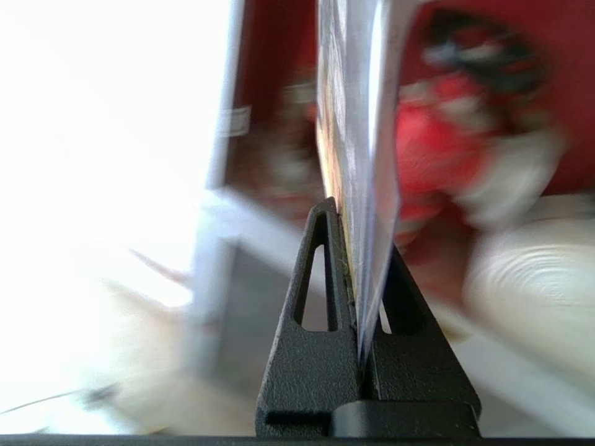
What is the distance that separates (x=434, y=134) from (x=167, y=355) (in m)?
1.174

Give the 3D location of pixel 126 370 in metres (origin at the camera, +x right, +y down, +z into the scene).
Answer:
(-0.523, 0.455, 1.244)

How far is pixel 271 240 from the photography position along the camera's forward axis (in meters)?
0.546

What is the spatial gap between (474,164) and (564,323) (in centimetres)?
22.3

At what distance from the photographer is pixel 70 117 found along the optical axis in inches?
39.06

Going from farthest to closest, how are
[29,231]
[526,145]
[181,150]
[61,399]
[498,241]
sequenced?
1. [29,231]
2. [61,399]
3. [181,150]
4. [498,241]
5. [526,145]

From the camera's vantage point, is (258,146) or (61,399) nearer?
(258,146)

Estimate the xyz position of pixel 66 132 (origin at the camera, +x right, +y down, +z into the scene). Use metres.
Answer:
(-0.596, -0.233, 1.052)

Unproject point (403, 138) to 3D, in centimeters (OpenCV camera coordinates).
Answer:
(10.6, -8.4, 39.7)

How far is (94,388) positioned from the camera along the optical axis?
119.9 centimetres

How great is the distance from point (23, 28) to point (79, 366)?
0.925 metres

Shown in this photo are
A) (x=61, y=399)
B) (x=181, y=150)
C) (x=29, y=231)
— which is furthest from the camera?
(x=29, y=231)

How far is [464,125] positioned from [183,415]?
1.173 m

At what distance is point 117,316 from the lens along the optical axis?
4.376ft

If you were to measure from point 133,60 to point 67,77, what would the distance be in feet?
0.789

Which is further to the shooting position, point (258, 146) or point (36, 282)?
point (36, 282)

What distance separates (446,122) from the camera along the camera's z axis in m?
0.375

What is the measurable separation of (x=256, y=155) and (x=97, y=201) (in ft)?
2.871

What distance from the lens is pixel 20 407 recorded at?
1.140 m

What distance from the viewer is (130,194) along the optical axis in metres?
1.103

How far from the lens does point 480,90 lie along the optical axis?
36.8 cm

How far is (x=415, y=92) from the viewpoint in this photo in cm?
38.9

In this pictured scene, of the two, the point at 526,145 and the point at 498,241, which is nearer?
the point at 526,145
